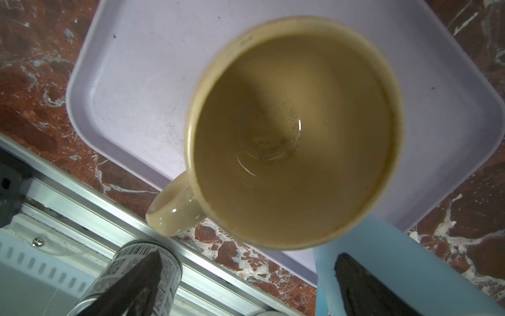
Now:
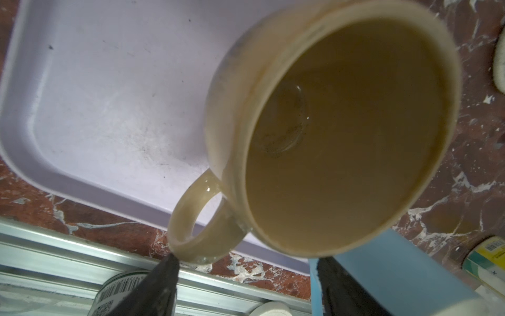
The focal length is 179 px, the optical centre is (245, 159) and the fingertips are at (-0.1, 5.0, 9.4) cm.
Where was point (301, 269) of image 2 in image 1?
[310, 280]
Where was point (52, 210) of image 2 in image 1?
[94, 169]
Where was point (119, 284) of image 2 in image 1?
[133, 247]
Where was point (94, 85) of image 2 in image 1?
[140, 67]
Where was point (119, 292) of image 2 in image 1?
[132, 254]
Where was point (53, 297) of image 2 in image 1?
[82, 248]
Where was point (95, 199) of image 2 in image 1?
[129, 164]
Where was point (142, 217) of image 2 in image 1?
[162, 187]
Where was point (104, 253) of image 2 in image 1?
[126, 217]
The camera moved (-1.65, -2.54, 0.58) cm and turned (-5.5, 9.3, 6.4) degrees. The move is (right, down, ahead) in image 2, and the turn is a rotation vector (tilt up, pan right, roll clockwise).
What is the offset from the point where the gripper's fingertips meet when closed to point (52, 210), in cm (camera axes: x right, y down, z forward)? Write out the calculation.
Same point in image 1: (94, 169)
Lens distortion: small, but non-square pixels can throw off triangulation
Estimated depth ≈ 13.6 cm
Right of the camera ≈ -14.8 cm
Down from the camera ≈ 3.7 cm
From the fingertips = (right, down, depth) - fingertips = (-14.8, 3.7, 13.6) - (-0.1, 5.0, 9.4) = (-14.7, -1.3, 4.2) cm
If I closed now, would that point be between the fingertips? no
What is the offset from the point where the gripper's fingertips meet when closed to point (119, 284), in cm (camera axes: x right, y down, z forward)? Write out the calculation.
Same point in image 1: (133, 247)
Lens distortion: small
Without the rotation = (133, 247) rotated by (5.5, -9.3, -6.4) degrees = (106, 250)
Shift in y = 250 - 284 = -34 px
Pixels from centre = 250 - 159 = 91 px
Depth = (focal length · move down - pixels from centre · move ahead) / shift = (179 · (-2.54) - 91 · 0.58) / (-34) = (-454.66 - 52.78) / (-34) = -507.44 / (-34) = 14.9 cm
Right of the camera ≈ -10.6 cm
Down from the camera ≈ 9.8 cm
From the fingertips = (right, down, depth) - fingertips = (-10.6, 9.8, 14.9) - (-0.1, 5.0, 9.4) = (-10.5, 4.8, 5.5) cm
If I closed now, would that point be between the fingertips? no
